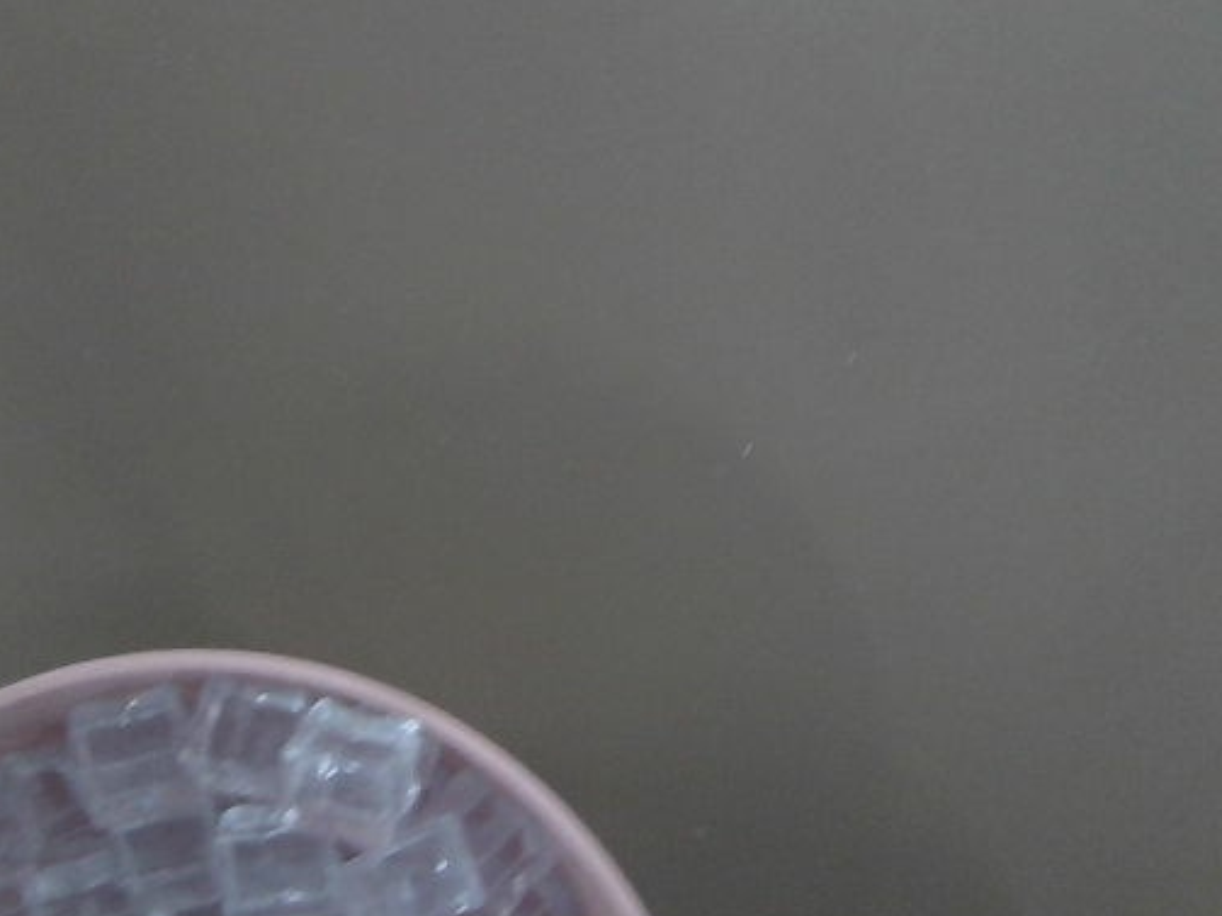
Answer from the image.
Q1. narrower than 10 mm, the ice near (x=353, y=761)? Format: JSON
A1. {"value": false}

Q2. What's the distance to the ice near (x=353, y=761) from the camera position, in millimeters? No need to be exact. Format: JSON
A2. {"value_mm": 232}

